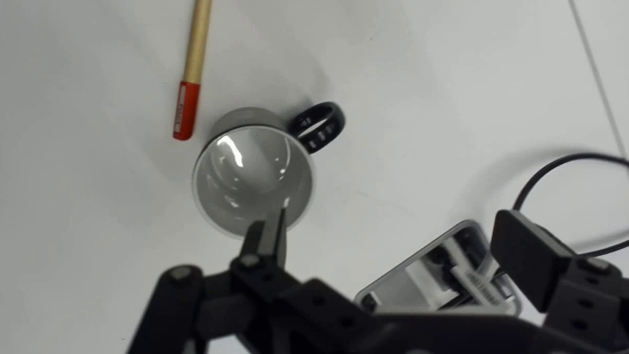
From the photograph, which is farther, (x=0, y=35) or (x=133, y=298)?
(x=133, y=298)

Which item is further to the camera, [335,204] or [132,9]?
[335,204]

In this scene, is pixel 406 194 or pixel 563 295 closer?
pixel 563 295

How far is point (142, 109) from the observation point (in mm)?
317

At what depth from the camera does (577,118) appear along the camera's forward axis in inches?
15.15

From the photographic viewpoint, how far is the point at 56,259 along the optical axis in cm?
33.9

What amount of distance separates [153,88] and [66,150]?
0.088 meters

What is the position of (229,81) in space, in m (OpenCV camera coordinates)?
(-0.072, -0.080, 0.322)

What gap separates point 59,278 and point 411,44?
0.378m

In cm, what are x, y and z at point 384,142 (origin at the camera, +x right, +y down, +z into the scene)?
(6.6, -3.3, 36.0)

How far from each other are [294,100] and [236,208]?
10.7 cm

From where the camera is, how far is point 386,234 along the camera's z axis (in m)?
0.390

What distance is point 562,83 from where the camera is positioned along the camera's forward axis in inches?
14.60

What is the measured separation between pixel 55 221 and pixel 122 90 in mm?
129

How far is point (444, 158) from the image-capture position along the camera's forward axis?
37.5 centimetres

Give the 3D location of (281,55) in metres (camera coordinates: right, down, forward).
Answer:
(-0.028, -0.102, 0.322)

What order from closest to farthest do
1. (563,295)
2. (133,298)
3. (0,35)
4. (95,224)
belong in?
1. (563,295)
2. (0,35)
3. (95,224)
4. (133,298)

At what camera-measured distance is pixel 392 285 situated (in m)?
0.406

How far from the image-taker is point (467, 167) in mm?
382

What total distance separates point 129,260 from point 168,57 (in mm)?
185

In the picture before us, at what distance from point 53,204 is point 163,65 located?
5.98 inches

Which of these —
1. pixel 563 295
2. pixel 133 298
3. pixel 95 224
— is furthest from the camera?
pixel 133 298

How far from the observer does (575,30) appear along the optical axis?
14.08 inches
